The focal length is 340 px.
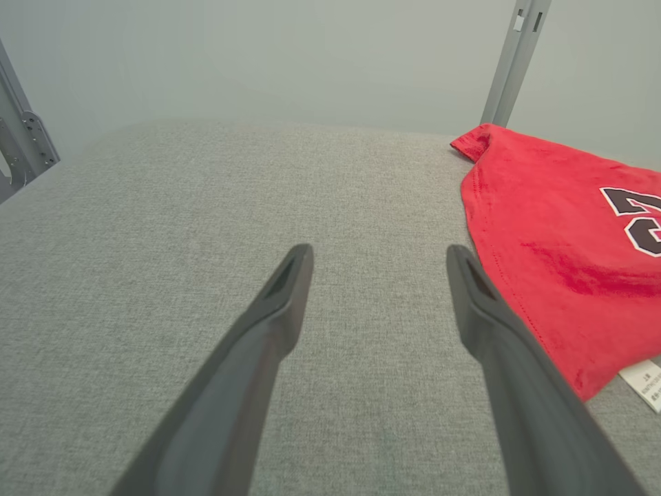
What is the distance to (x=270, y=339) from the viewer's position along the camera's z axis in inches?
3.07

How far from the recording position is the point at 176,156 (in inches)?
13.62

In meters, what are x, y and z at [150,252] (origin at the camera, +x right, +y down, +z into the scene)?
(-0.121, 0.003, 0.241)

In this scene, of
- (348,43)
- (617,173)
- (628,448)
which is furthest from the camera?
(348,43)

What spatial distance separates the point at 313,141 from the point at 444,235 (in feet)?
0.65

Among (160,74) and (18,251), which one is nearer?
(18,251)

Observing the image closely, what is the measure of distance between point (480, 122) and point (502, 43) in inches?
6.43

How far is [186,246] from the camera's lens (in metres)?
0.24

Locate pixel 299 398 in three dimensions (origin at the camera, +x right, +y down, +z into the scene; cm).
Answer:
(-1.5, 7.4, 17.0)

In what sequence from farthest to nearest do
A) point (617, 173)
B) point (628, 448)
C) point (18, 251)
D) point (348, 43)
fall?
point (348, 43) → point (617, 173) → point (18, 251) → point (628, 448)

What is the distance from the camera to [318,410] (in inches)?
6.55

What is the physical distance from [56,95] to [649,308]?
3.227 ft

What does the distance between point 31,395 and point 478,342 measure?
208 millimetres

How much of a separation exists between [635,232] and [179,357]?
348 mm

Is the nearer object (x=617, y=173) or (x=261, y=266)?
(x=261, y=266)

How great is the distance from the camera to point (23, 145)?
0.76 meters

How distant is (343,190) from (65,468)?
0.788 ft

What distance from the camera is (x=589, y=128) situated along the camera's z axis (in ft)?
2.29

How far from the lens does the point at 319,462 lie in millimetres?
152

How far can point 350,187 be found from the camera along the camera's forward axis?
29.9cm

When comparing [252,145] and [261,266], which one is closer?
[261,266]

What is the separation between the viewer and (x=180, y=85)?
69.0 cm

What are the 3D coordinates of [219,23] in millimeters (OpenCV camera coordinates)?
(-202, -411, 614)
